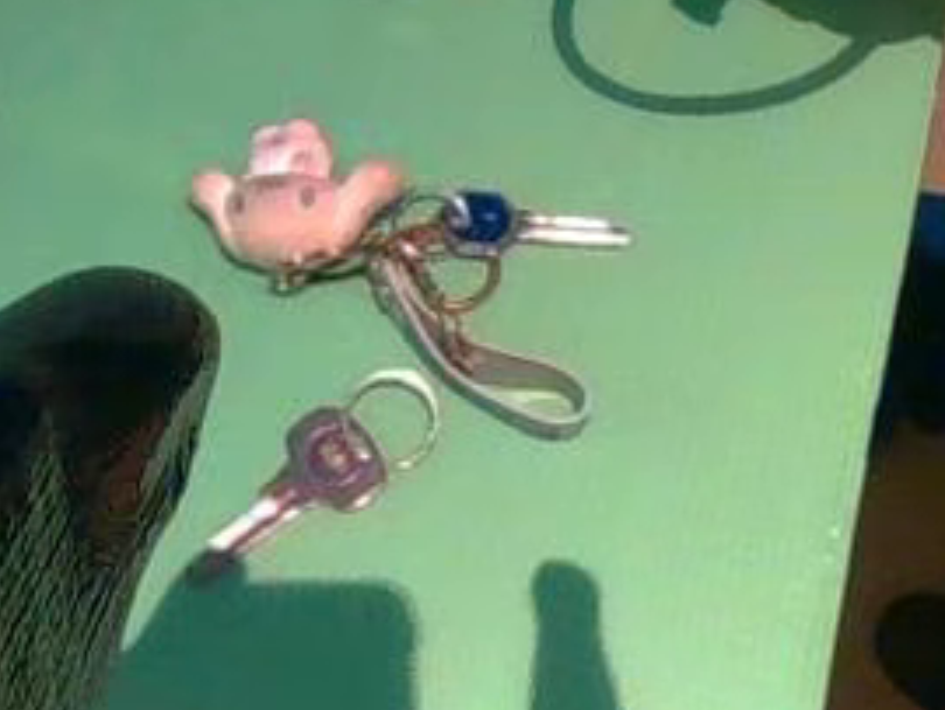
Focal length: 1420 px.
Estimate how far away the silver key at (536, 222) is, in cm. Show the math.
Real span ≈ 4.3 cm
Edge pixels: (442, 222), (614, 222)
Apparent span = 614 − 442 = 172 px
Distance = focal length × real span / apparent span = 1420 × 4.3 / 172 = 35.5 cm
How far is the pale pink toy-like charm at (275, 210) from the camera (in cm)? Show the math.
Real span ≈ 3.5 cm
Edge pixels: (231, 255), (332, 153)
Apparent span = √((332 − 231)² + (255 − 153)²) = 144 px
Distance = focal length × real span / apparent span = 1420 × 3.5 / 144 = 34.5 cm
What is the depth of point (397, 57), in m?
0.380
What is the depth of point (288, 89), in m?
0.375
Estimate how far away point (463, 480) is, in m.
0.324
